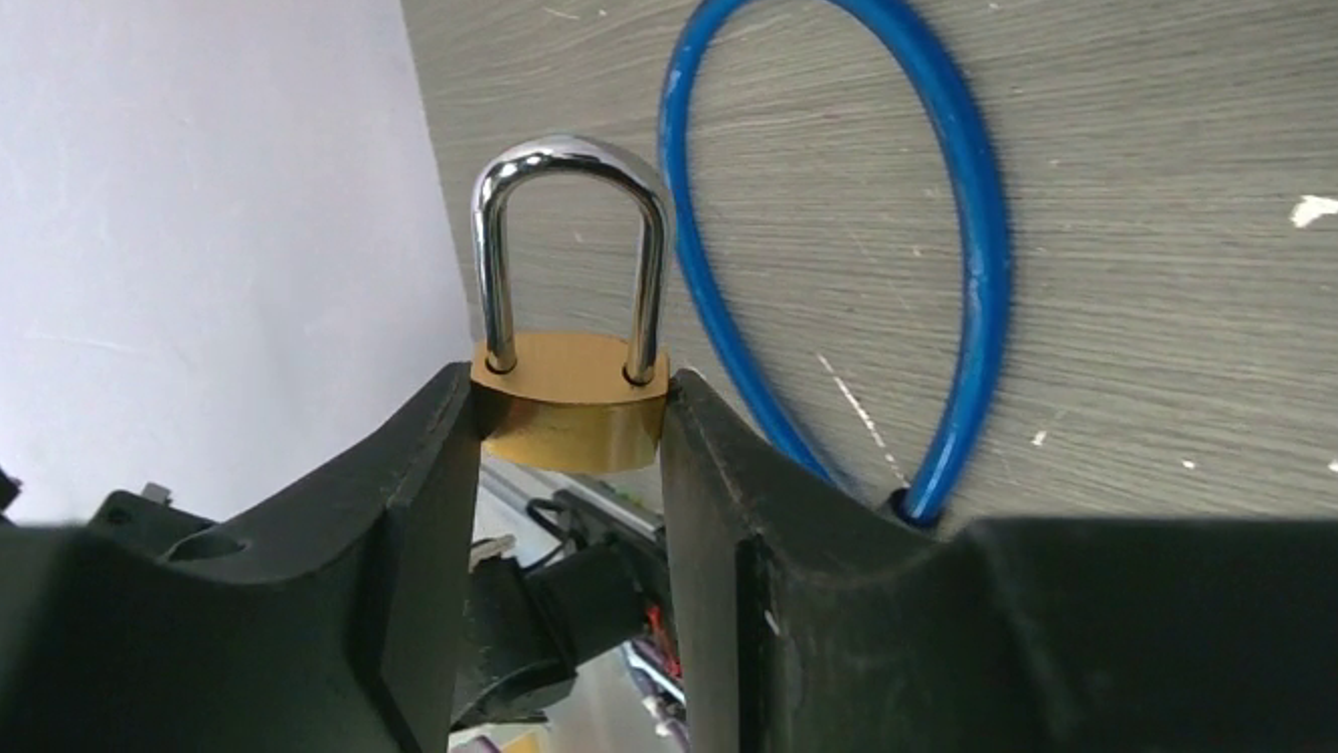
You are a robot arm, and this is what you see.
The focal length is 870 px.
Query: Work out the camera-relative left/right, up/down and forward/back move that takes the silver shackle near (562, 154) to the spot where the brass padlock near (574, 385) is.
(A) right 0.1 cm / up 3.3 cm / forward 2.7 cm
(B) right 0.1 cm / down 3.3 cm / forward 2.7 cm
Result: B
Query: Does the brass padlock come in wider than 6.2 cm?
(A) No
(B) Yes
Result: A
